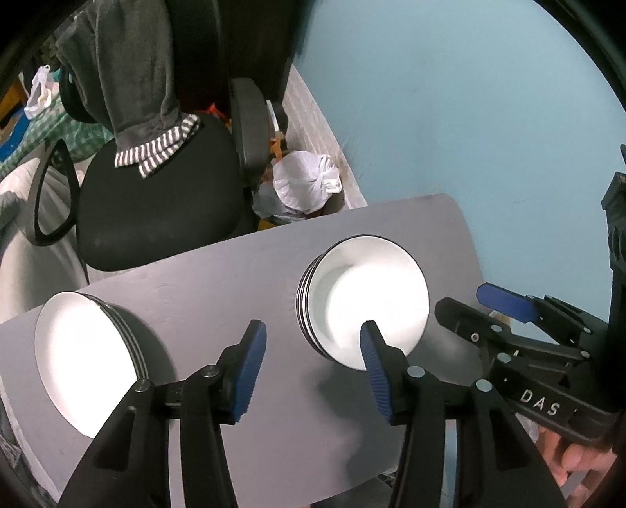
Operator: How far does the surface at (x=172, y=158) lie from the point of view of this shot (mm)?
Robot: Its depth is about 462 millimetres.
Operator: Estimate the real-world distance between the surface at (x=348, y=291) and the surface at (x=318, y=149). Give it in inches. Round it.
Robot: Roughly 27 inches in a straight line.
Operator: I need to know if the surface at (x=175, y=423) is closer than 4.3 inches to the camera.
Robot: no
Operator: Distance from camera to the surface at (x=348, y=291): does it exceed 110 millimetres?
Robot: yes
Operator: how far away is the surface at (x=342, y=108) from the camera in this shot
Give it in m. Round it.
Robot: The depth is 0.55 metres.
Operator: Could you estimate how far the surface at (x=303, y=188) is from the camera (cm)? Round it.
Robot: 66 centimetres or so.
